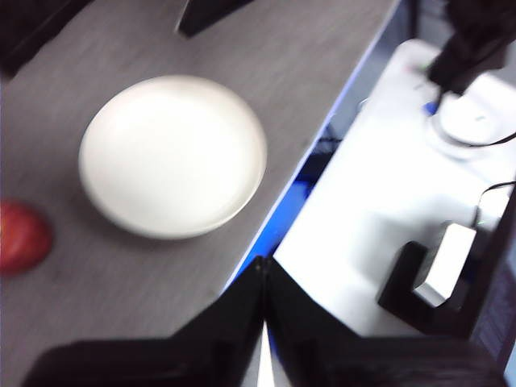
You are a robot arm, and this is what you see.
Quick check: width of the plate seen at x=172, y=152 (meters)? Return JSON. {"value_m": 0.208}
